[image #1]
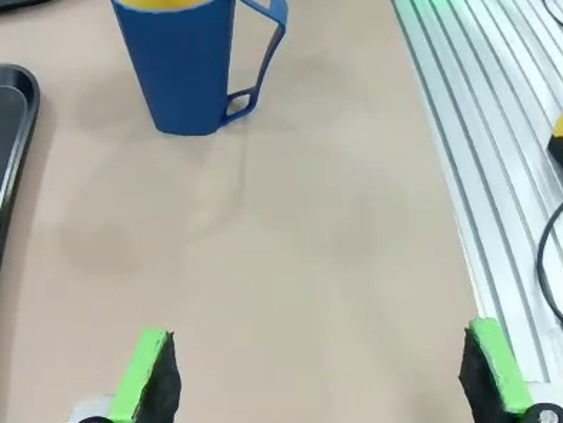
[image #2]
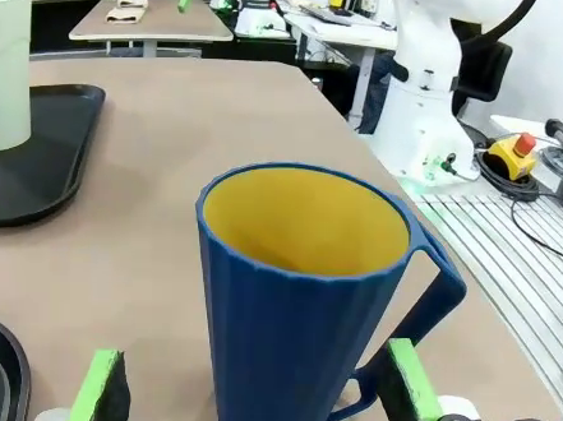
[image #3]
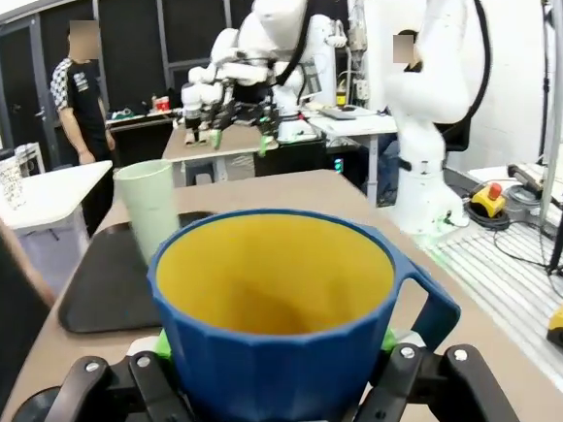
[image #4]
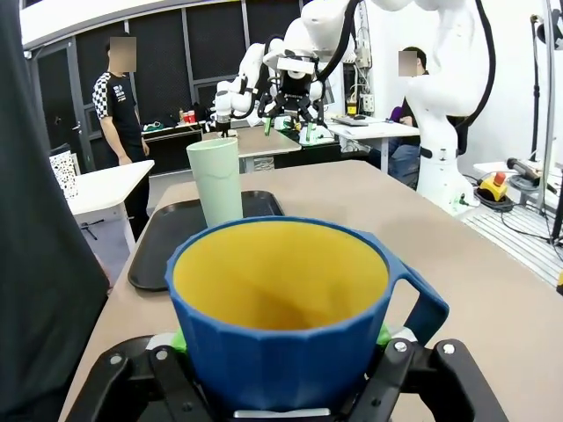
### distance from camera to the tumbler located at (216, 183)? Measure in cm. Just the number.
51.0

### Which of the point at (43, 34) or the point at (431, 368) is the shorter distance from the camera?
point at (431, 368)

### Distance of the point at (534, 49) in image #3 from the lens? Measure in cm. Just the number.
187.1

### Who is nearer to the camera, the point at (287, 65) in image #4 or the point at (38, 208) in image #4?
point at (38, 208) in image #4

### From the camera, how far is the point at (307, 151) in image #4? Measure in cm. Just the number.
185.5

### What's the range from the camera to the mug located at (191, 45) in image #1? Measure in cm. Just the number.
28.7

